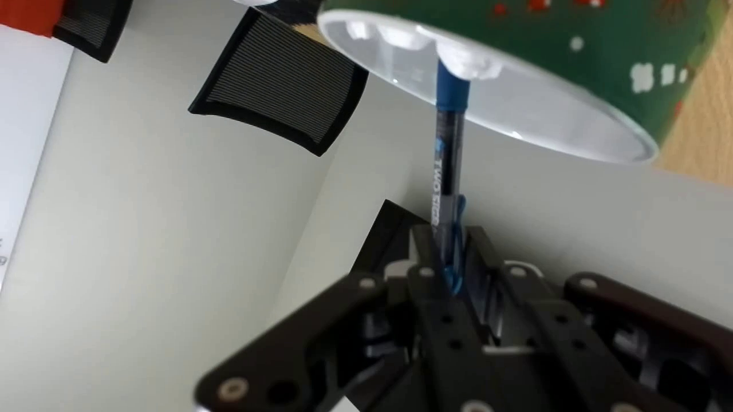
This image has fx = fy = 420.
Q: What's the distance from my viewpoint to the spot at (x=485, y=363)? Measure in cm.
A: The camera is separated from the spot at (x=485, y=363) by 8 cm.
Q: Looking at this photo, what's the depth of the slim blue plastic pen near (x=448, y=162)? Measure in cm.
A: In this image, the depth of the slim blue plastic pen near (x=448, y=162) is roughly 15 cm.
Q: what depth is the spot at (x=172, y=261) at
Measure in cm.
A: The camera sees the spot at (x=172, y=261) at a depth of 167 cm.
Q: Give me the range from the camera to the spot at (x=87, y=158). Measure in cm.
A: The spot at (x=87, y=158) has a depth from the camera of 132 cm.
Q: Taking depth into account, what's the distance between the slim blue plastic pen near (x=448, y=162) and the spot at (x=648, y=133)? Measure in cm.
A: The Euclidean distance from the slim blue plastic pen near (x=448, y=162) to the spot at (x=648, y=133) measures 6 cm.
